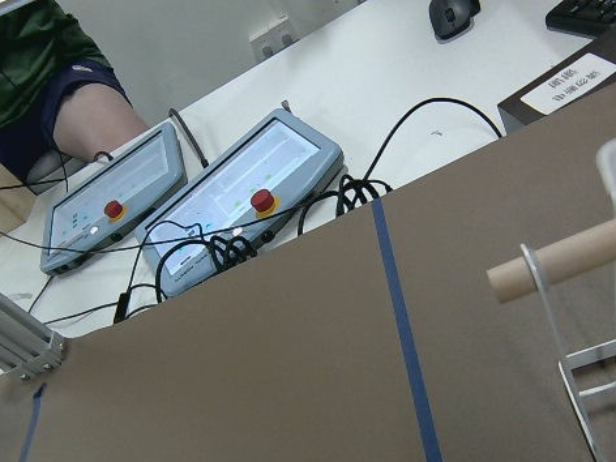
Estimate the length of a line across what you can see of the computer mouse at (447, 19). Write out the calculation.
Real size ≈ 5.7 cm
Endpoints: (431, 19), (470, 19)
Size in the image = 470 - 431 = 39 px
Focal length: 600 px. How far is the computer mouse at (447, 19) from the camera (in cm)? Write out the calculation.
Depth = focal length * real size / size in the image = 600 * 5.7 / 39 = 87.7 cm
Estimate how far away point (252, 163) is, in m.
0.866
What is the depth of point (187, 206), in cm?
88.5
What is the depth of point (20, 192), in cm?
127.6
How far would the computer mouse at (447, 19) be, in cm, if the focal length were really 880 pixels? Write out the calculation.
Depth = focal length * real size / size in the image = 880 * 5.7 / 39 = 128.6 cm
